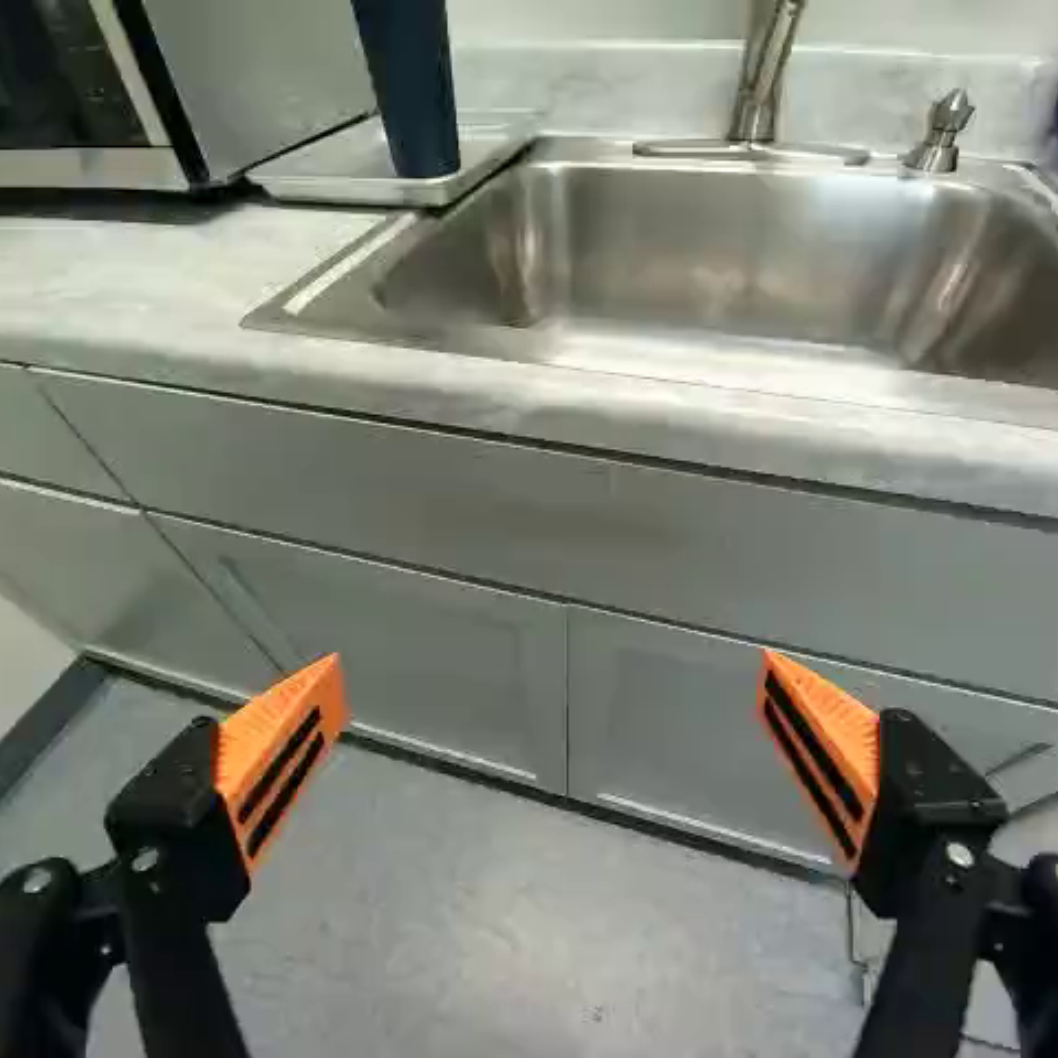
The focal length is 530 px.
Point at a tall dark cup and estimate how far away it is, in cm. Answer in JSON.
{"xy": [402, 31], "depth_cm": 46.7}
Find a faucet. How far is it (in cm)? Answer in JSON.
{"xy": [754, 148], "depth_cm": 58.3}
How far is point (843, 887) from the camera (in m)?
0.89
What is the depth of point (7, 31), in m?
0.41
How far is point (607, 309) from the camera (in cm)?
72.0
